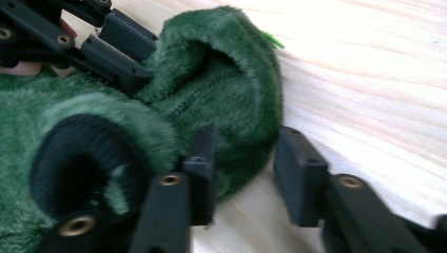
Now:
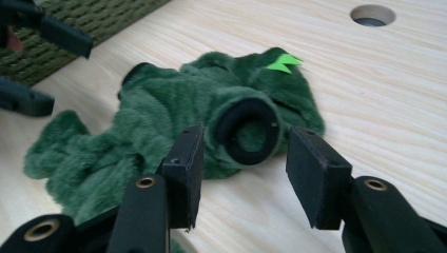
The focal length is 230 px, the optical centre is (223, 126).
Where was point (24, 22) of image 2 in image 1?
moved
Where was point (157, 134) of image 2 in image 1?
hidden
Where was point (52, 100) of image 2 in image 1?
moved
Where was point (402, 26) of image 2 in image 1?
out of view
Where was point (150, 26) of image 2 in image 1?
out of view
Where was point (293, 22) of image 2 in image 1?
out of view
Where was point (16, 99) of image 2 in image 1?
moved
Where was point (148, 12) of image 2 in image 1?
out of view
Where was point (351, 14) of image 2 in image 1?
out of view
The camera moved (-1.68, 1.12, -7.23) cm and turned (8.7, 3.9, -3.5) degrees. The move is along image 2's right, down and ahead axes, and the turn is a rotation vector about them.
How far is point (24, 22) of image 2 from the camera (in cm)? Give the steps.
In image 1: it moved, so can't triangulate
Estimated depth ≈ 19.5 cm
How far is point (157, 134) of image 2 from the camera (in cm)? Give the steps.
In image 1: hidden, so can't triangulate
Estimated depth ≈ 17.8 cm
